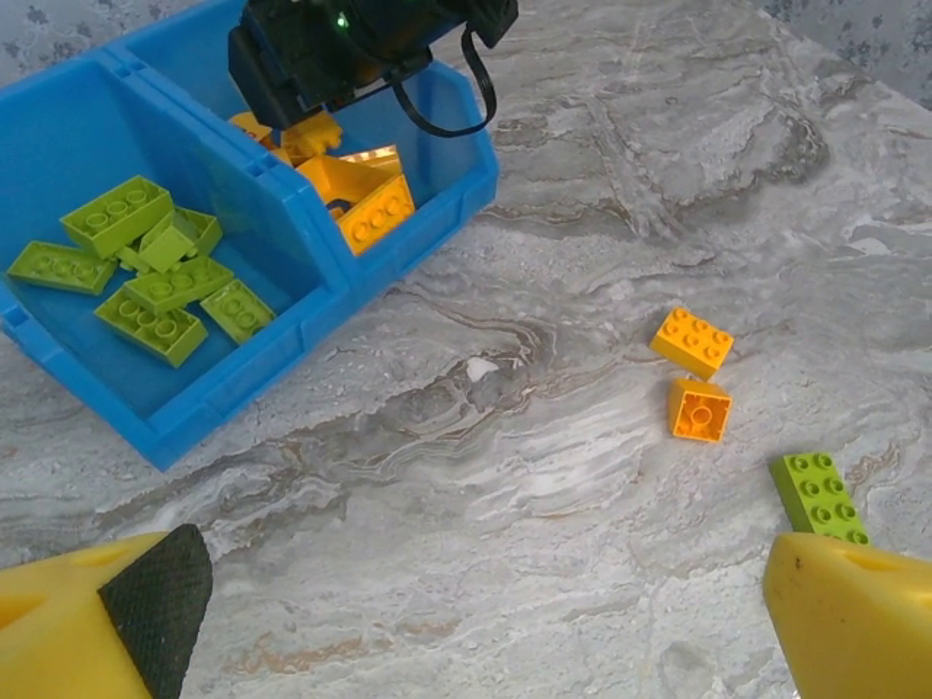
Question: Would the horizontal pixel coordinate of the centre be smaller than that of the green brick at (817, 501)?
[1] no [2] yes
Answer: 2

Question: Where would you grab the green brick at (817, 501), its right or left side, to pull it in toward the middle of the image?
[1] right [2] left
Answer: 2

